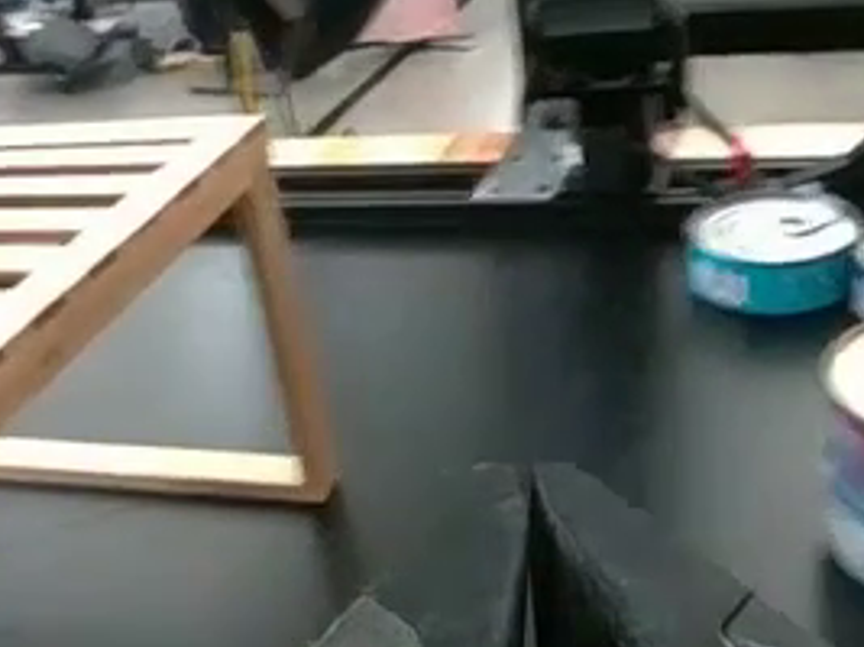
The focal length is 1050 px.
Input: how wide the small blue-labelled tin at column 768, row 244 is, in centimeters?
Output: Approximately 7.7cm.
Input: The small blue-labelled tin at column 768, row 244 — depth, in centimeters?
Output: Maybe 54.0cm.
